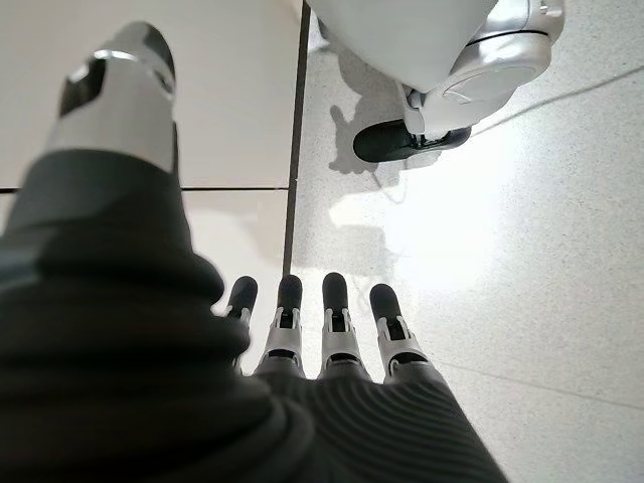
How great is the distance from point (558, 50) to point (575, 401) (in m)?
0.57

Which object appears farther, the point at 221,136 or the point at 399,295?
the point at 399,295

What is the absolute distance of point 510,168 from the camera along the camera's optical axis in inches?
20.98

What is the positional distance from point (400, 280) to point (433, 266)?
64 millimetres

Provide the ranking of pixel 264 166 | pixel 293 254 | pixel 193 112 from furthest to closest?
1. pixel 293 254
2. pixel 264 166
3. pixel 193 112

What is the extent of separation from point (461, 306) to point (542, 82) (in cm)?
39.1

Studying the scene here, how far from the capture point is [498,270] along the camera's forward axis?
558 mm

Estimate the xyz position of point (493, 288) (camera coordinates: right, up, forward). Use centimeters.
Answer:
(34.1, -11.1, 56.4)

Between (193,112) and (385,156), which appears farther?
(385,156)

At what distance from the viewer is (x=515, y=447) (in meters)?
0.58

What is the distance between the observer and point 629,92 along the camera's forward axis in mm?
480

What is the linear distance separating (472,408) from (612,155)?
19.08 inches

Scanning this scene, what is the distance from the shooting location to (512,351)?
0.57 meters

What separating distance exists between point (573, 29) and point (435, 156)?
0.26m

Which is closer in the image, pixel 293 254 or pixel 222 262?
pixel 222 262

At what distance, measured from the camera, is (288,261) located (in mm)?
627

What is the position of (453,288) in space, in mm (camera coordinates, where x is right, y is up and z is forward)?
(281, -116, 584)

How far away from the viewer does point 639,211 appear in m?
0.49

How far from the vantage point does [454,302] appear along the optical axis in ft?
1.93

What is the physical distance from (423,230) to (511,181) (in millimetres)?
159

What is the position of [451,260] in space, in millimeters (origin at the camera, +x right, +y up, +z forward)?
(276, -64, 580)

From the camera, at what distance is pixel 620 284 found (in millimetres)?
512

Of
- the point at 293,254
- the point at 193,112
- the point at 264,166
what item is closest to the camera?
the point at 193,112
